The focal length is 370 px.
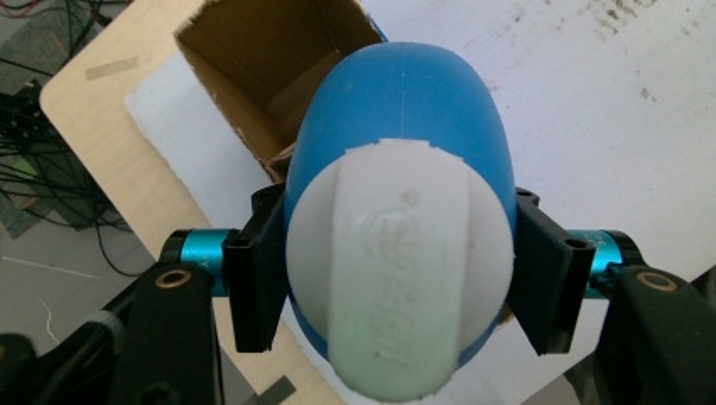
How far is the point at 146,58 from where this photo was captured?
15.27 inches

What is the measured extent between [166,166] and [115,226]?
2.818 feet

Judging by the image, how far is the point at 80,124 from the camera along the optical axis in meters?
0.395

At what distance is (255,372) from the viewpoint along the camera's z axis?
374 millimetres

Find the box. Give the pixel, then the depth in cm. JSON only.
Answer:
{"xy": [254, 58], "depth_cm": 28.5}

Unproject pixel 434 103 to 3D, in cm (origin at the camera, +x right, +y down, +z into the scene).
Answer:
(1.7, -2.2, 8.1)

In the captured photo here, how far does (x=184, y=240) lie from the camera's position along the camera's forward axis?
8.2 cm

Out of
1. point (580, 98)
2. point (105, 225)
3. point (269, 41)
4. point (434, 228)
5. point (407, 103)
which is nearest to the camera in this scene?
point (434, 228)

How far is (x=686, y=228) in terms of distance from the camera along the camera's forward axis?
33.2 cm

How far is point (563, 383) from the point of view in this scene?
34.4 centimetres

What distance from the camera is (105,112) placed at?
392 millimetres

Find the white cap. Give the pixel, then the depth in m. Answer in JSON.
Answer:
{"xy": [397, 270], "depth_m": 0.058}

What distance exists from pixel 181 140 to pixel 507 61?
33.5cm

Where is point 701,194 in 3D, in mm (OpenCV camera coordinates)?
(315, -6, 331)

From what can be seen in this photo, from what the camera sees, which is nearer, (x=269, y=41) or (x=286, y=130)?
(x=269, y=41)

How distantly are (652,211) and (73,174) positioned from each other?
1275mm

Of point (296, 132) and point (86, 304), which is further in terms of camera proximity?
point (86, 304)

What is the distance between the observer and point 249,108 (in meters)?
0.285

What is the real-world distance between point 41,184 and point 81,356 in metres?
1.290
